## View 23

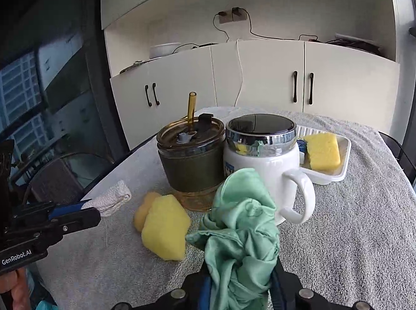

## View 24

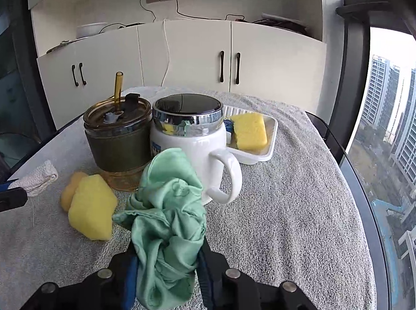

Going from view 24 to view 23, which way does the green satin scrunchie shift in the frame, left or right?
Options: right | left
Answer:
right
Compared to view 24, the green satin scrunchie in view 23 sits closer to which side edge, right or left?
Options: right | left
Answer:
right
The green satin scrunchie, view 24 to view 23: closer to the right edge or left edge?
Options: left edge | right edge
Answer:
right edge
